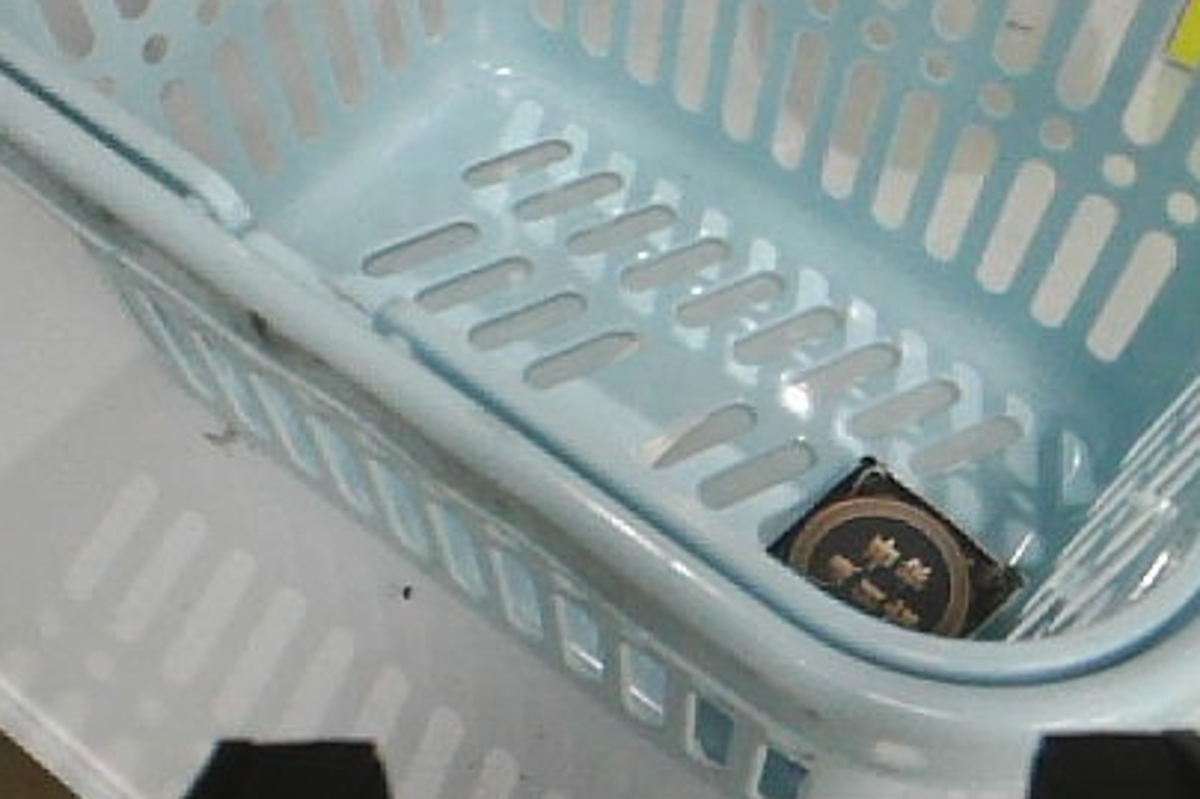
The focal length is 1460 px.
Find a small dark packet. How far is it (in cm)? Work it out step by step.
Location: (895, 562)
Endpoints: (818, 504), (978, 626)
Size in the image = √((978 - 818)² + (626 - 504)²) = 201 px
Actual size ≈ 5.3 cm
Depth = focal length · actual size / size in the image = 1460 · 5.3 / 201 = 38.5 cm
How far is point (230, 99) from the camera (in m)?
0.423
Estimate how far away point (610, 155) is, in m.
0.488
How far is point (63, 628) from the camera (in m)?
0.403
